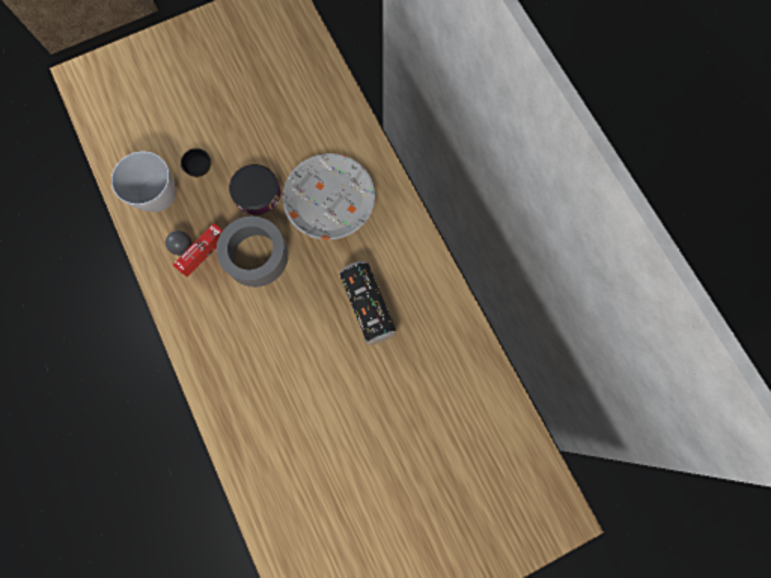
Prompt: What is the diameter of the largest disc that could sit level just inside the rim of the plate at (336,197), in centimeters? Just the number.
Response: 15.4

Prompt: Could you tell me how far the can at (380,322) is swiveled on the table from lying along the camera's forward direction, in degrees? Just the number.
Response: 23

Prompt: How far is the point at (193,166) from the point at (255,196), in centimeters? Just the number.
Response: 14.5

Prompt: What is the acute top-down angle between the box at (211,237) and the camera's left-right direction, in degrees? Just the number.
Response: 49

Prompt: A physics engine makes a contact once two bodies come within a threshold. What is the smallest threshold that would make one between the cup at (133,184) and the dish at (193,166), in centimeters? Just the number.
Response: 2.3

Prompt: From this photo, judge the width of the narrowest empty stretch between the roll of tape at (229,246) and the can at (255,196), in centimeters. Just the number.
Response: 1.8

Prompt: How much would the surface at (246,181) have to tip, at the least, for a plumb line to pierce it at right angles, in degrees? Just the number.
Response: 0

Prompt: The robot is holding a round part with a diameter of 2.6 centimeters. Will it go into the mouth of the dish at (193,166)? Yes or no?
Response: Yes

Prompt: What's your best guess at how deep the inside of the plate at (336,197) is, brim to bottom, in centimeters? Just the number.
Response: 1.4

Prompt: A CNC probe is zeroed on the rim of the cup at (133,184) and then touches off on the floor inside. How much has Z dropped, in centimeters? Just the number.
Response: 6.9

